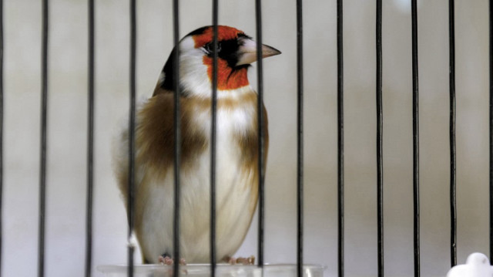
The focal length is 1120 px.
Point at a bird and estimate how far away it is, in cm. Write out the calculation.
Pixel: (196, 148)
Opposite edges: (173, 257), (222, 25)
Size in the image = √((222 − 173)² + (257 − 25)²) = 237 px
Real size ≈ 7.7 cm
Distance = focal length × real size ÷ size in the image = 1120 × 7.7 ÷ 237 = 36.4 cm
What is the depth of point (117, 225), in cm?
37.8
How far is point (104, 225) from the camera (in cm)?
37.7
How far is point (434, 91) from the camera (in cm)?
40.0
